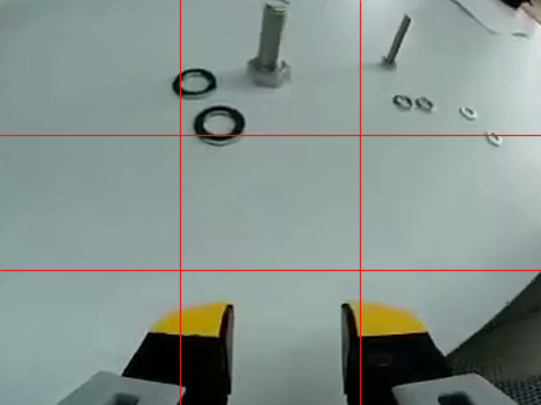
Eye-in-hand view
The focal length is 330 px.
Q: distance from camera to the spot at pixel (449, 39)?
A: 35.9 centimetres or so.
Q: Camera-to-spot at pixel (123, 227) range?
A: About 17.4 centimetres.
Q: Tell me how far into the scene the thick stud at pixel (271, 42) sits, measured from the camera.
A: Its depth is about 22.0 centimetres.
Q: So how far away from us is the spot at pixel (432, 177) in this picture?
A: Maybe 22.1 centimetres.
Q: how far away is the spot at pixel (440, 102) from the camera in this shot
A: 27.3 centimetres.
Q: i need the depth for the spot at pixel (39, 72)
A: Close to 23.1 centimetres.
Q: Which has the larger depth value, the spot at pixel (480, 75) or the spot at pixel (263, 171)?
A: The spot at pixel (480, 75).
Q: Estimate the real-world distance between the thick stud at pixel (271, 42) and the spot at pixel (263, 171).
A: Roughly 9.9 centimetres in a straight line.
